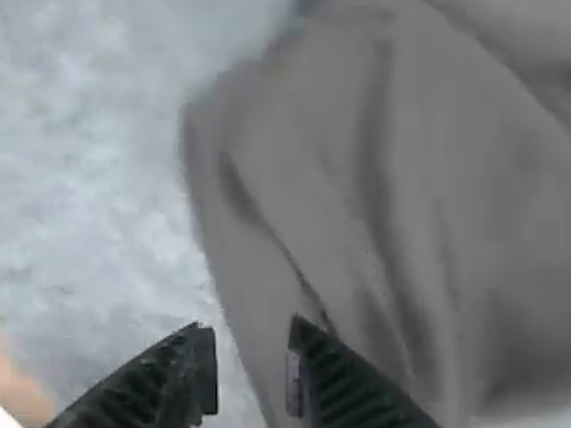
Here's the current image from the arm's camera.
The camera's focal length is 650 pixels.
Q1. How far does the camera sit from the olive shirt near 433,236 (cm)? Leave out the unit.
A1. 16

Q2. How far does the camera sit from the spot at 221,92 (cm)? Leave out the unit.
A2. 15

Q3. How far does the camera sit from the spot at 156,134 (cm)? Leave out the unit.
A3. 15

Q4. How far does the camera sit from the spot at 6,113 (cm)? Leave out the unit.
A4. 15

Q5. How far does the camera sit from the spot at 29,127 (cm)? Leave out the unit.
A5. 15

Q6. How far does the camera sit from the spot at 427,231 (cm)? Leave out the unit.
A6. 16

